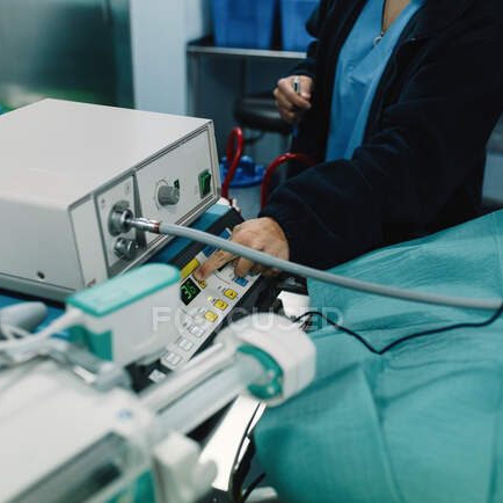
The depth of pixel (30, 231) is 86 cm.
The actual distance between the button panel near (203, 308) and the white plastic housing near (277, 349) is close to 28 cm.
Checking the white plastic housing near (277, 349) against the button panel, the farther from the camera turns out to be the button panel.
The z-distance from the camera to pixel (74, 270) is 87 cm.
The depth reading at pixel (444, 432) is 77 cm.
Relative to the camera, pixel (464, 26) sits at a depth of 121 cm.
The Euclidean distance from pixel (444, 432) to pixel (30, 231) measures 48 cm.
